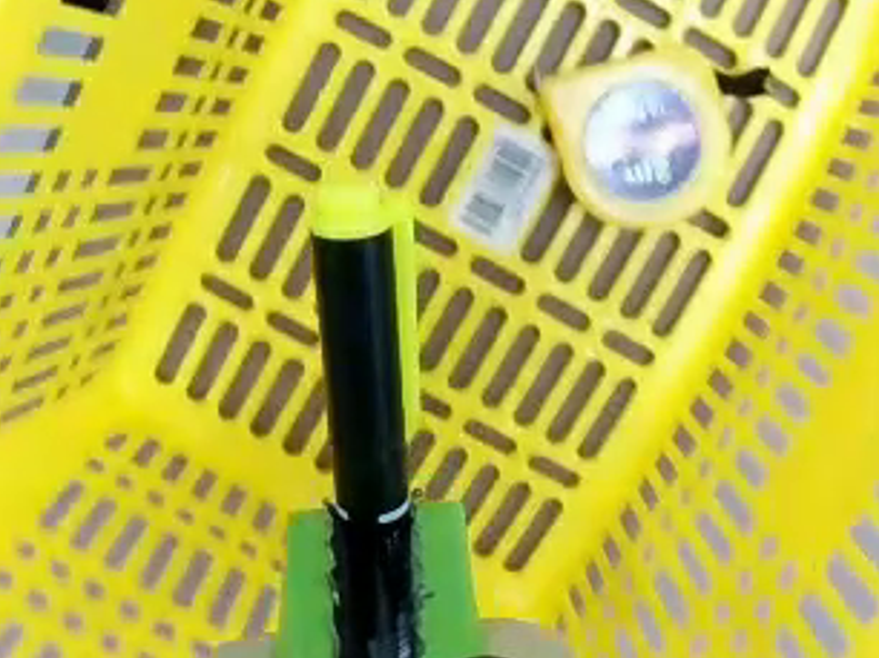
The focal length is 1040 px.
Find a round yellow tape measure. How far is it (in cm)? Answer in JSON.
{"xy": [639, 122], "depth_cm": 32.9}
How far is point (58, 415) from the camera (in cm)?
34.6
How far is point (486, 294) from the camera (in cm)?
36.7
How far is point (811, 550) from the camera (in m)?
0.246
